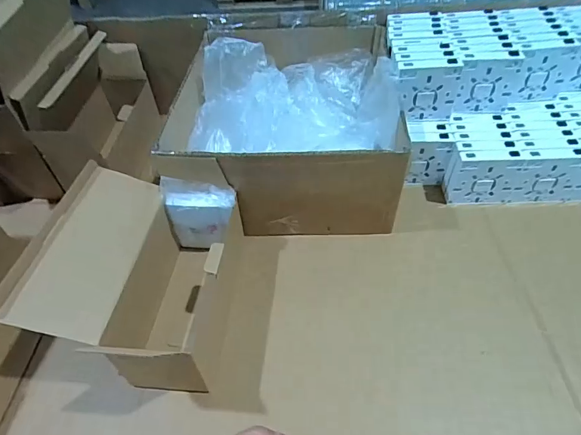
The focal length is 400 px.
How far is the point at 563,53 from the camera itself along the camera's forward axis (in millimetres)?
561

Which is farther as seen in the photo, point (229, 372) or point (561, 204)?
point (561, 204)

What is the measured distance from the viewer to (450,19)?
24.46 inches

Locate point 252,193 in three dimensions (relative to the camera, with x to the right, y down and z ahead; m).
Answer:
(-0.050, -0.030, 0.512)

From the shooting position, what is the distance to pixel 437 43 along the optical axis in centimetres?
57.0

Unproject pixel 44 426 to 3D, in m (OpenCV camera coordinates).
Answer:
(-0.259, 0.220, 0.418)

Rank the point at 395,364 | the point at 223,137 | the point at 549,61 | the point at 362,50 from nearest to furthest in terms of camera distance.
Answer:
the point at 395,364, the point at 223,137, the point at 549,61, the point at 362,50

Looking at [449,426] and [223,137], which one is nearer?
[449,426]

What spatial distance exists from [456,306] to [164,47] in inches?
24.62

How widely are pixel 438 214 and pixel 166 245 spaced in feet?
1.28

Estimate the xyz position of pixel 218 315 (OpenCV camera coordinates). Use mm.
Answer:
(-87, 118, 479)

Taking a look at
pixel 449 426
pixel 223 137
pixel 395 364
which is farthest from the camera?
pixel 223 137

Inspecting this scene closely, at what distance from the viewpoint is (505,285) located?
50.8 centimetres

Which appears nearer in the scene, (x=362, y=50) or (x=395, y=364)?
(x=395, y=364)

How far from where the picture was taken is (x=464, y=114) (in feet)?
1.99

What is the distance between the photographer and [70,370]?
0.45 m

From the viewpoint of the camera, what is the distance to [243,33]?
675 mm

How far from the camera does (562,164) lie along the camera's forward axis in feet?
1.79

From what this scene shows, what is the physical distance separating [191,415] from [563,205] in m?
0.57

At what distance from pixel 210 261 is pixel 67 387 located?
21.2 cm

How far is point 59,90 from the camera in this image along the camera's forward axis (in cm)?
52.4

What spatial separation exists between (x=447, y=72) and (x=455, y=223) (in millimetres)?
210

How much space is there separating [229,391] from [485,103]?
1.749 feet
